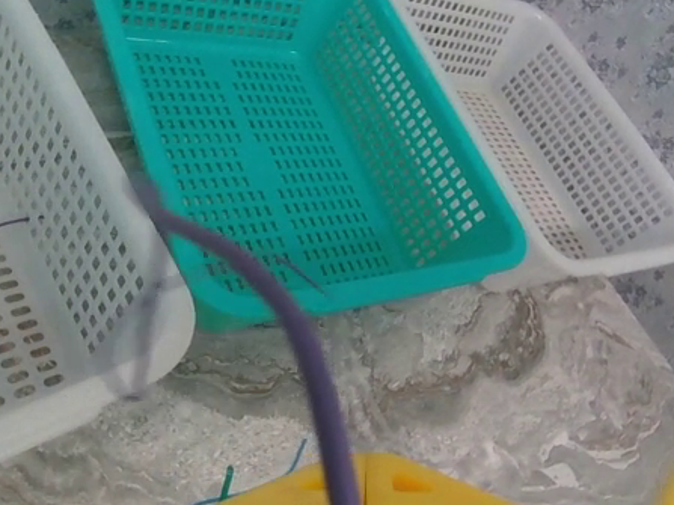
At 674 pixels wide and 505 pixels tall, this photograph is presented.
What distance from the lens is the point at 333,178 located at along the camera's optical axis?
1.746 feet

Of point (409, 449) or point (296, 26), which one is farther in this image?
point (296, 26)

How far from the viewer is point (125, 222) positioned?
0.304m

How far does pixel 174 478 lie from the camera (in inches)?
13.58

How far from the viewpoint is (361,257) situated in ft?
1.631

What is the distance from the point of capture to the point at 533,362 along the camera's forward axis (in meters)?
0.521

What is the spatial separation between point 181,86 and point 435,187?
0.763ft

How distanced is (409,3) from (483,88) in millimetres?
178

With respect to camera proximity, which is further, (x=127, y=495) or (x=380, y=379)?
(x=380, y=379)

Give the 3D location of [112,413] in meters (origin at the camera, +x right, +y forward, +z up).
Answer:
(-0.132, 0.350, -0.095)

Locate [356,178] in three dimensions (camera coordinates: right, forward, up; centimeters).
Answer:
(1.8, 54.4, 6.7)

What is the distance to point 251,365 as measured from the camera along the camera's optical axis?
40.5 cm

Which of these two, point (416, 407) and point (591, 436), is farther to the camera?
point (591, 436)

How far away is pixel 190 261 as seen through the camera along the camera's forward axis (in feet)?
0.999

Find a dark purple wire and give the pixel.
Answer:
(320,401)

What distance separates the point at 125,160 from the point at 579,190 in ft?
1.573

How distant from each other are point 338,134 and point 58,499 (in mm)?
380

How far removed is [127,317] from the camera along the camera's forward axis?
1.026ft
